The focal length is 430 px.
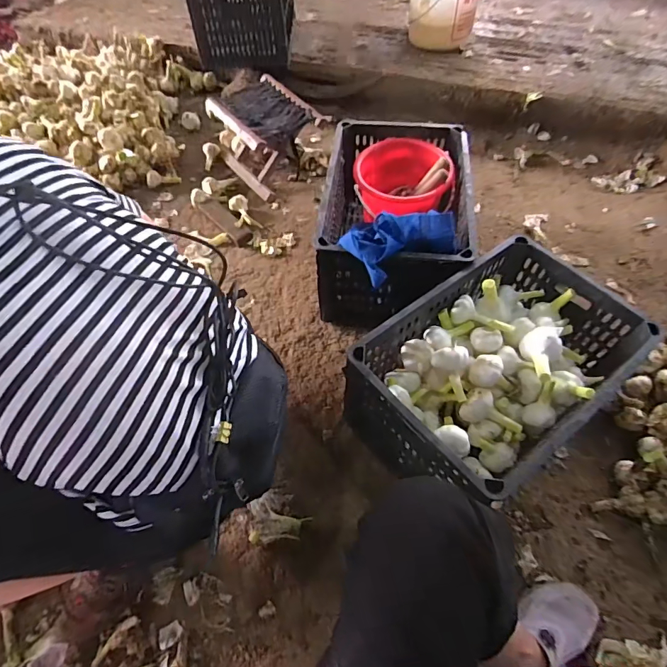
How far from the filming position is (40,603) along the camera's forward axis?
0.71m

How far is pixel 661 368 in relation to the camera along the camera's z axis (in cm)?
84.4

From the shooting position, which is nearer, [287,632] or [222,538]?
[287,632]

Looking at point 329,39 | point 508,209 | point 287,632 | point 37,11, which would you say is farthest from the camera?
point 37,11

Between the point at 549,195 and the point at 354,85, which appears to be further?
the point at 354,85

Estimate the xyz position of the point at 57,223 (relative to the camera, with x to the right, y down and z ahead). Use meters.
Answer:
(-0.306, -0.120, 0.477)

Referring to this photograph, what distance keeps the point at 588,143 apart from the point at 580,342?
0.85m

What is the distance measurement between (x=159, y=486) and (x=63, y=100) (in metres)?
1.43

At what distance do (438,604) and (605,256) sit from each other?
3.423ft

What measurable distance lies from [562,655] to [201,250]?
107.4cm

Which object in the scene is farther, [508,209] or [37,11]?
[37,11]

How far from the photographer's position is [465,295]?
2.610 ft

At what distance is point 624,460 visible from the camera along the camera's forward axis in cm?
79.0

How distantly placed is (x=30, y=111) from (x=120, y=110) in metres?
0.30

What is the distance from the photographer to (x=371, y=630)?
35.8 centimetres

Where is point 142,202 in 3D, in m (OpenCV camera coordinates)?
(-0.565, -0.383, 1.272)

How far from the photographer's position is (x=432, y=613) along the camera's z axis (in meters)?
0.34

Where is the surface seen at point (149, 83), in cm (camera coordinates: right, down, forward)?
(-65.4, -88.5, 155.1)

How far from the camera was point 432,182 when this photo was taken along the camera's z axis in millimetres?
967

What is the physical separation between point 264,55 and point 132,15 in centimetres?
68.8

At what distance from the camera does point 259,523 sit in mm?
741

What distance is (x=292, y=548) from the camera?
73.8 centimetres

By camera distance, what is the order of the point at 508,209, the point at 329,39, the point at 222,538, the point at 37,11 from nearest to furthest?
the point at 222,538 < the point at 508,209 < the point at 329,39 < the point at 37,11
